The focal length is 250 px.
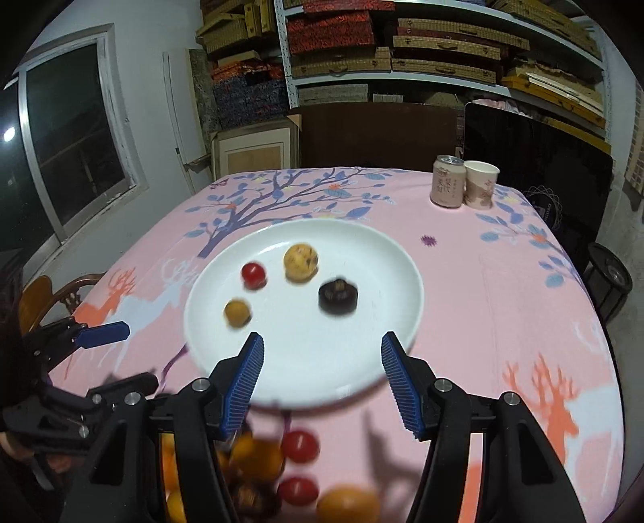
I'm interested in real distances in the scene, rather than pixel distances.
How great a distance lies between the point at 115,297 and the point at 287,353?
0.335 meters

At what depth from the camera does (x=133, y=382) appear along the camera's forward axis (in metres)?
0.114

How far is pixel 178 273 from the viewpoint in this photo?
348 millimetres

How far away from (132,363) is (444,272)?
1.355 ft

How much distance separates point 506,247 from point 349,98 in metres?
1.179

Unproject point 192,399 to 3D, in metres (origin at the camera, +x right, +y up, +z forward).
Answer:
(-0.043, -0.041, 0.066)

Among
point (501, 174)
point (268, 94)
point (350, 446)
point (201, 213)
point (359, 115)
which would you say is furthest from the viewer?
point (268, 94)

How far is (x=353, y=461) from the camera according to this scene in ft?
0.493

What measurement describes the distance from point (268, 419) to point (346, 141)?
4.271ft

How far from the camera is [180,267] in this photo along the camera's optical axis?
1.173 feet

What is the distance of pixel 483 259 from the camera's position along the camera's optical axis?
29.9 centimetres

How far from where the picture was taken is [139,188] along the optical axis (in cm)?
107.4

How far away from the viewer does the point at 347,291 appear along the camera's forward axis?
0.808ft

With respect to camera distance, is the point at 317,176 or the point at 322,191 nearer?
the point at 322,191

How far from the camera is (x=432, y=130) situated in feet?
3.238

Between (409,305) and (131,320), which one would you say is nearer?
(409,305)

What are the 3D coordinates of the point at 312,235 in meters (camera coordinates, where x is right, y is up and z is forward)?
(-0.016, 0.054, 0.343)
